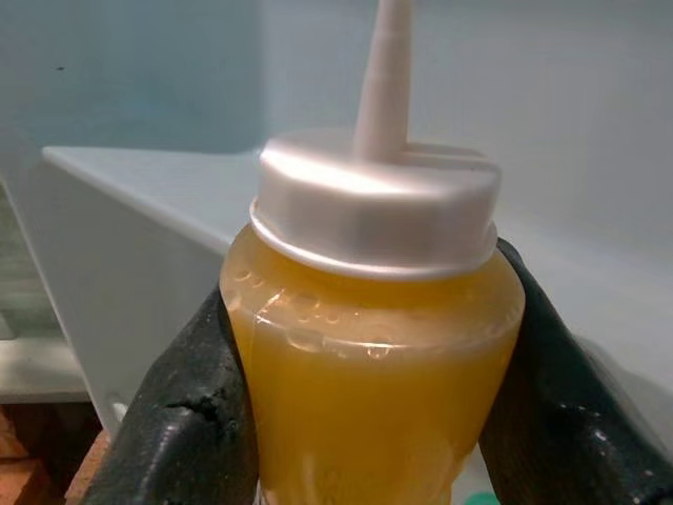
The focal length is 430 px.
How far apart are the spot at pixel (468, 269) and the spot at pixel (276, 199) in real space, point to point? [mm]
roughly 29 mm

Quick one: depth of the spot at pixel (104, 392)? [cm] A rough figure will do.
Approximately 33 cm.

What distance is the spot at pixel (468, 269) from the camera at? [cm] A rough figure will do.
The camera is 6 cm from the spot at pixel (468, 269).

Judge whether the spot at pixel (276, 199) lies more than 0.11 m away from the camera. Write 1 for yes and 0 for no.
0

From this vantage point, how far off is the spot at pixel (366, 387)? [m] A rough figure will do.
The depth is 0.05 m.

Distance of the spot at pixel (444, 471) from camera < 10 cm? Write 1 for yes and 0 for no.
1

